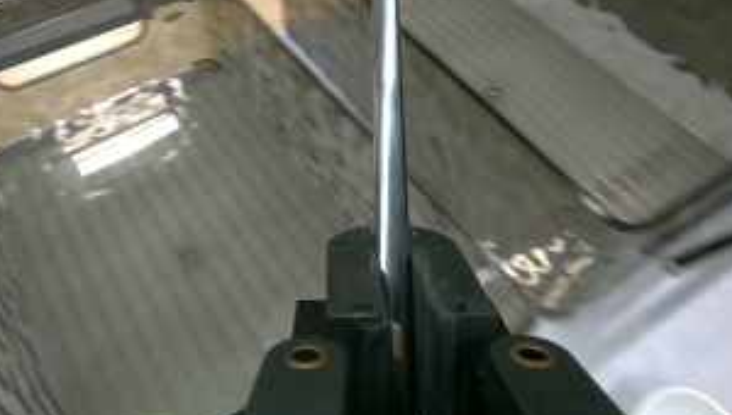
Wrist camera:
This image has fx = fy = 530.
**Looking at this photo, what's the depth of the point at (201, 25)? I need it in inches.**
12.3 in

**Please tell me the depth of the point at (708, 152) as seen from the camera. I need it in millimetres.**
297 mm

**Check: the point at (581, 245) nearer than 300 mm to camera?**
yes

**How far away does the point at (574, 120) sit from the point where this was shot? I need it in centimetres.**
31.0 cm

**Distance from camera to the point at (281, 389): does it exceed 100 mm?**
no

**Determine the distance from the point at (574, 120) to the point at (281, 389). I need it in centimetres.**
28.8 cm

